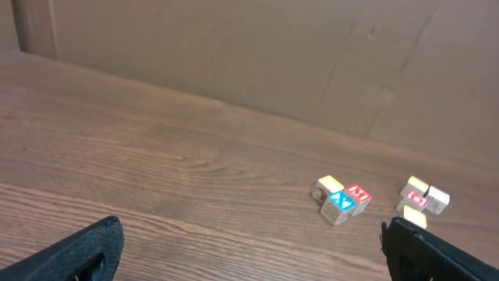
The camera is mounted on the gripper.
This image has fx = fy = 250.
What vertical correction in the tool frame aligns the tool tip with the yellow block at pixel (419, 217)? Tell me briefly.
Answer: Move 18.1 cm down.
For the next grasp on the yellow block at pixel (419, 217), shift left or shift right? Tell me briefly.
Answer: That's right.
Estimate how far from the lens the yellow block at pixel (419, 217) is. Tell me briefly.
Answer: That's 35.5 cm.
